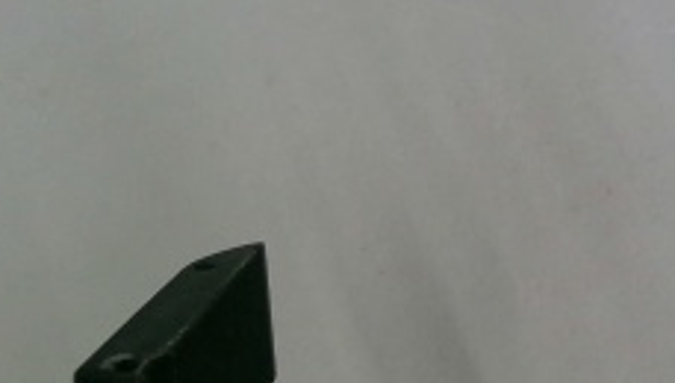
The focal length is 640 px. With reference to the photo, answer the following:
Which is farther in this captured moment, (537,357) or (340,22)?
(340,22)

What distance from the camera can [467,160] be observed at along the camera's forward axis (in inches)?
7.27

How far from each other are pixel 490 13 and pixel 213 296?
141mm

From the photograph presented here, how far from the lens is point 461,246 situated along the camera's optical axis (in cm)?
18.0

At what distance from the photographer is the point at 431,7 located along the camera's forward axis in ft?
0.640

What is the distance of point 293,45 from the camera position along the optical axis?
0.198 m

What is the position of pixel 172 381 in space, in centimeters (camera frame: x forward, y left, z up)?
(7.1, 1.8, -2.1)

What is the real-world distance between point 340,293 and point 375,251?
1.5cm

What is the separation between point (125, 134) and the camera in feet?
0.657

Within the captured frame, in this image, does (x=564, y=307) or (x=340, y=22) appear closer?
(x=564, y=307)

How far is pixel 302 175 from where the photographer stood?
0.190 m

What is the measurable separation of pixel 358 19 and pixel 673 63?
9.5 centimetres

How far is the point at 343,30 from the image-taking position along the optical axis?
0.197 meters

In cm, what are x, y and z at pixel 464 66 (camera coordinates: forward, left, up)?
(19.0, -3.8, 3.7)

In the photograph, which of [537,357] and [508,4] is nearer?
[537,357]

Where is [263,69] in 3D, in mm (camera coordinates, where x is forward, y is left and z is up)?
(198, 21, 36)

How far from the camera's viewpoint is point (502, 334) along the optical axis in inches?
6.83

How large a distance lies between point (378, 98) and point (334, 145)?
19mm

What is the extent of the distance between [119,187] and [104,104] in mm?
25

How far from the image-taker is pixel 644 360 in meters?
0.166

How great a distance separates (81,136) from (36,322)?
5.5 centimetres
